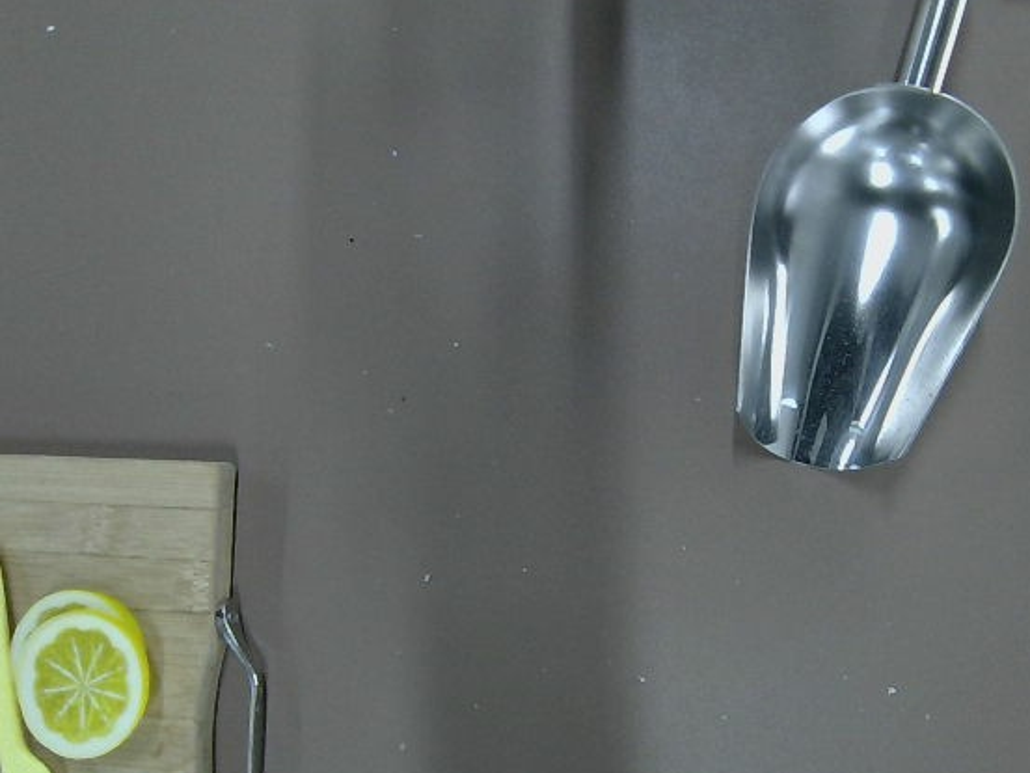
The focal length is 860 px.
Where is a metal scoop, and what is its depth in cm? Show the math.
Location: (883, 211)
Endpoints: (754, 211), (1008, 250)
Apparent size = √((1008 − 754)² + (250 − 211)²) = 257 px
Actual size ≈ 9.5 cm
Depth = focal length × actual size ÷ apparent size = 860 × 9.5 ÷ 257 = 31.8 cm
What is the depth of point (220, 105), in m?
0.396
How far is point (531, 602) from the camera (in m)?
0.371
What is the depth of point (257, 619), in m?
0.382
